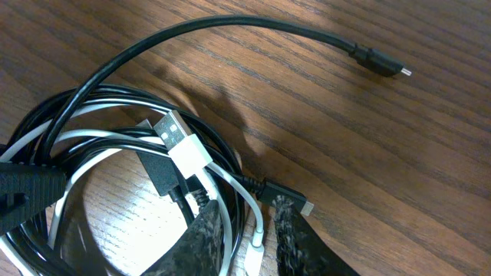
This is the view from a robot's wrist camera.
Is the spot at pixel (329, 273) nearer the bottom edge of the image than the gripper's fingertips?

yes

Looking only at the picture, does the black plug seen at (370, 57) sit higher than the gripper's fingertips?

yes

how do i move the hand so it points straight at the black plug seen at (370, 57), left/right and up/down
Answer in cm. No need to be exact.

6 to the right, 6 up

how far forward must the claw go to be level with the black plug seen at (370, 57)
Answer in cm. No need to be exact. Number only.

6

